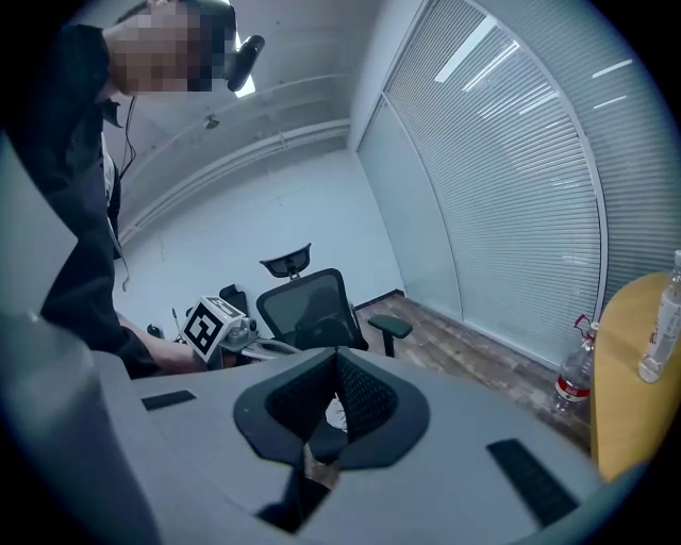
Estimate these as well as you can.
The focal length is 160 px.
How distant is the chair @ (310,310) from the spot at pixel (437,333)? Round it.
They're about 4 feet apart.
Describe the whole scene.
This is a wide, fisheye view of an indoor room with white walls, a wood-look floor and a large glass partition with blinds. A person in dark clothes stands on the left, a mesh office chair is in the middle, and a yellowish tabletop is on the right. Grey and black gripper parts fill the bottom of the view.
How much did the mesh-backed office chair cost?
I can't tell its price from the photo.
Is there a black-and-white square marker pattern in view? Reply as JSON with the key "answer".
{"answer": "yes"}
Order the spot at pixel (346,137) and the chair @ (310,310) by distance to the camera: which is closest?
Looks like the chair @ (310,310).
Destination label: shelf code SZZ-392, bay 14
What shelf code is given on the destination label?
SZZ-392
Distance from camera: which is greater, the spot at pixel (443,347) or the spot at pixel (250,170)?
The spot at pixel (250,170).
Between the spot at pixel (347,293) and the spot at pixel (437,333), which is further from where the shot was taken?
The spot at pixel (347,293) is farther.
